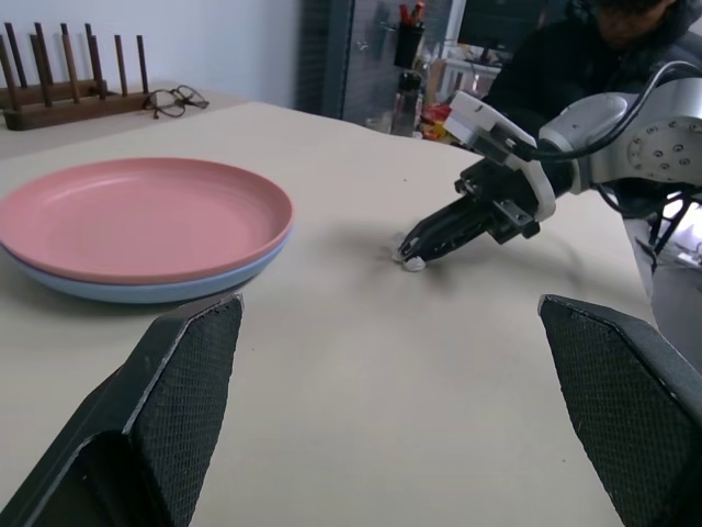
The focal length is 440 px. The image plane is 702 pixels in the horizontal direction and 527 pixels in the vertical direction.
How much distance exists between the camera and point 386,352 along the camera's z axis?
256 mm

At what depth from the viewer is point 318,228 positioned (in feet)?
1.259

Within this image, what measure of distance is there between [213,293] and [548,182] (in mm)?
252

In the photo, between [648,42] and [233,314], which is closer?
[233,314]

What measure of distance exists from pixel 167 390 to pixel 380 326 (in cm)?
21.8

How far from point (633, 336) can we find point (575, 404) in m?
0.023

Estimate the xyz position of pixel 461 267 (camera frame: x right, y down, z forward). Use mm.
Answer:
(88, 1, 357)

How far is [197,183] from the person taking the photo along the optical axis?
1.302 feet

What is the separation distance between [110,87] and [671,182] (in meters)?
0.817

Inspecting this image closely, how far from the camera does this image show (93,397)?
0.203 ft

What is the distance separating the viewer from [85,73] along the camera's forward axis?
68.7 centimetres

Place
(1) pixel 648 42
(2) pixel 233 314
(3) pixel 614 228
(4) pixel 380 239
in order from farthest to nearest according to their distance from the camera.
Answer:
(1) pixel 648 42
(3) pixel 614 228
(4) pixel 380 239
(2) pixel 233 314

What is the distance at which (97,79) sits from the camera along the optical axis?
2.145 ft

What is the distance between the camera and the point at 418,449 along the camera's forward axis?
200 mm

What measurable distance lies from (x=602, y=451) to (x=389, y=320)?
0.207 meters

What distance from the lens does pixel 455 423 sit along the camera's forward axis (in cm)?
21.7

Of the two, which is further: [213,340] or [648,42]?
[648,42]

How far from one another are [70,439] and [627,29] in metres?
1.097

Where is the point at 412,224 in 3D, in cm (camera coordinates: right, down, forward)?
(5.6, -4.0, 41.5)

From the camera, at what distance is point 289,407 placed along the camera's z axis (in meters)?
0.211

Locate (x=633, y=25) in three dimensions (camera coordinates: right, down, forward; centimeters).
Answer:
(54.9, -47.5, 83.9)

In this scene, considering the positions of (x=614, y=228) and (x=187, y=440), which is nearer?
(x=187, y=440)

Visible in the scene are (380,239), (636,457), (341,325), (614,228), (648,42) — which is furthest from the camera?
(648,42)
